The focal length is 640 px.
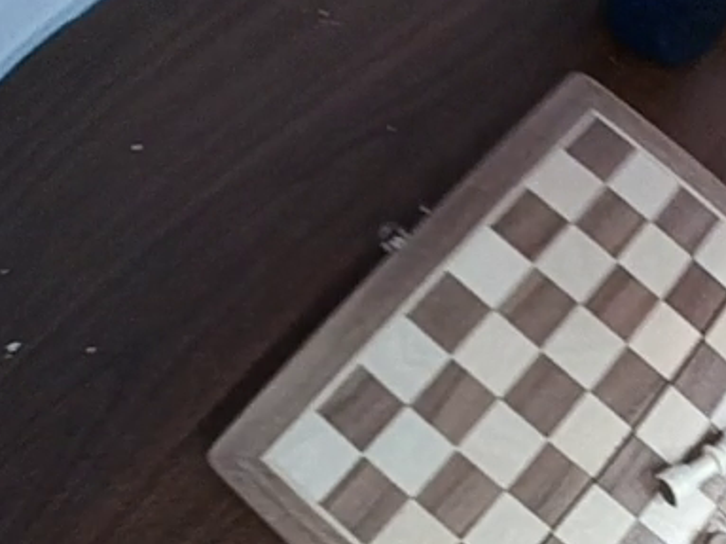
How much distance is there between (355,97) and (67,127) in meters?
0.187

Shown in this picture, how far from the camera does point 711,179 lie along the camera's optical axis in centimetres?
30.9

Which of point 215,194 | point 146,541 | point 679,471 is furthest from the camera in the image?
point 215,194

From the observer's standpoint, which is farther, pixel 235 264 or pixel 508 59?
pixel 508 59

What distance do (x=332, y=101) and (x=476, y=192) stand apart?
0.109m

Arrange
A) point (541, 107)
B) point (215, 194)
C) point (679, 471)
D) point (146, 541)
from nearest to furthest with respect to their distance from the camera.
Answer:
point (679, 471) → point (146, 541) → point (541, 107) → point (215, 194)

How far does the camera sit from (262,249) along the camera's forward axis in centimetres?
34.2

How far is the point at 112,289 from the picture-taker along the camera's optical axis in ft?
1.125

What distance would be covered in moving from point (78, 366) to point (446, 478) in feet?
0.682

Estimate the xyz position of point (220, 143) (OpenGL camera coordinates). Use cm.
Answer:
(-8.4, 7.5, -36.5)

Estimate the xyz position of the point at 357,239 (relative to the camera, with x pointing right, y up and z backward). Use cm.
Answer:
(-0.3, 1.7, -34.0)

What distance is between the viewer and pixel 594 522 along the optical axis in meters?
0.262

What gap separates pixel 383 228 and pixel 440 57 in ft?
0.384

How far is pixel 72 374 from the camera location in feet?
1.082

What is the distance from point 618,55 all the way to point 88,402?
0.375m

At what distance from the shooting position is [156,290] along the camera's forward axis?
13.40 inches

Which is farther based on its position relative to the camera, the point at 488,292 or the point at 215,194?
the point at 215,194

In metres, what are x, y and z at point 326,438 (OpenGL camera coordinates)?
(-0.017, -0.076, -0.286)

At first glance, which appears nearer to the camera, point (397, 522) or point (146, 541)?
point (397, 522)

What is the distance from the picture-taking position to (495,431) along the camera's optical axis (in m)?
0.280

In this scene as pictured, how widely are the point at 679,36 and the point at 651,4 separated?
0.097ft

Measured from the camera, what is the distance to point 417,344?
0.970 ft

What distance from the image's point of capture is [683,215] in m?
0.304
